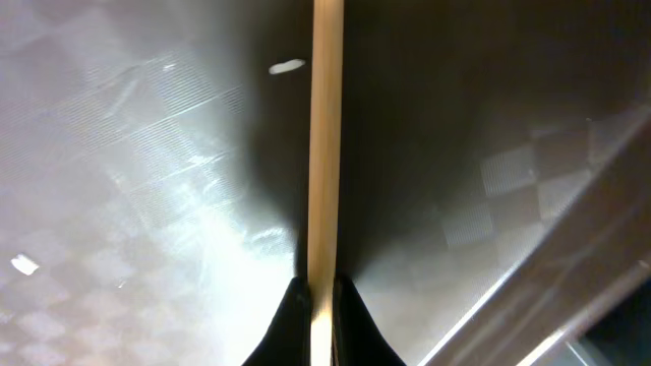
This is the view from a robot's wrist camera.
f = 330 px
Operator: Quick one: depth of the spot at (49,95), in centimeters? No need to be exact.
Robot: The depth is 7 centimeters.
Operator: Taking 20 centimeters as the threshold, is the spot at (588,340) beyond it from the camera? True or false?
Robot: false
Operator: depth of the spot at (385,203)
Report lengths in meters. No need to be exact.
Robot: Estimated at 0.08 meters.
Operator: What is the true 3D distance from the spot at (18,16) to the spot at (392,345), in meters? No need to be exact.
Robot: Best guess: 0.13 meters.
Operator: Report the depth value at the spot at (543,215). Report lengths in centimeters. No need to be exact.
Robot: Estimated at 8 centimeters.
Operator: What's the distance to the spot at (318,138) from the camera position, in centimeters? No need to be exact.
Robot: Roughly 8 centimeters.
